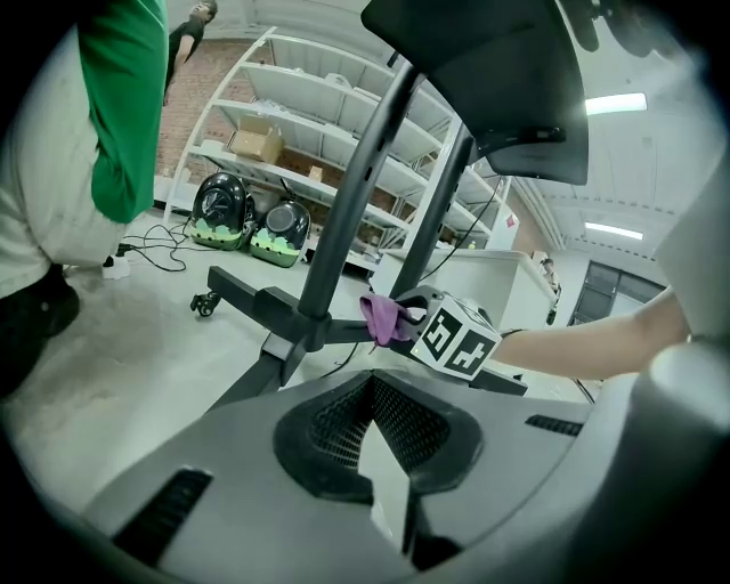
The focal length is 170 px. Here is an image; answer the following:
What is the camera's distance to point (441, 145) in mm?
1202

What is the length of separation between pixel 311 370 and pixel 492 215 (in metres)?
2.37

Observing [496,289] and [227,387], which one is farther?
[496,289]

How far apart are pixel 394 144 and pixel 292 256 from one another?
1549 mm

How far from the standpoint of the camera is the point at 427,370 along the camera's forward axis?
50.5 cm

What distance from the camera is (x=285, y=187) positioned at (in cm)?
93.5

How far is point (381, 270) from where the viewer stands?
3.787ft

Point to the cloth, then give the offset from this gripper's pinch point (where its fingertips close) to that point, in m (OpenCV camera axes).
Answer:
(382, 317), offset (0.020, 0.000, 0.196)

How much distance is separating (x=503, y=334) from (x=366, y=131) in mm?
346

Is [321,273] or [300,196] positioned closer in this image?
[321,273]

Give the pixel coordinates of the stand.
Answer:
(298, 325)

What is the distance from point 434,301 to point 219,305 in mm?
519

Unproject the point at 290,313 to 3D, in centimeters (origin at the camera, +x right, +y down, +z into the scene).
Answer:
(-12.4, 4.1, 26.4)

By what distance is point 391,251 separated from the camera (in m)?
1.07

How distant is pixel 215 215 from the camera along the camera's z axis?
2.190ft

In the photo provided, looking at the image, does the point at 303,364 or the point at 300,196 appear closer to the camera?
the point at 303,364

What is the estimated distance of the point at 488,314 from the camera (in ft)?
1.38

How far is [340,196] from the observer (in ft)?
0.74

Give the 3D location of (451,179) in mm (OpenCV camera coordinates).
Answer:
(182, -236, 317)
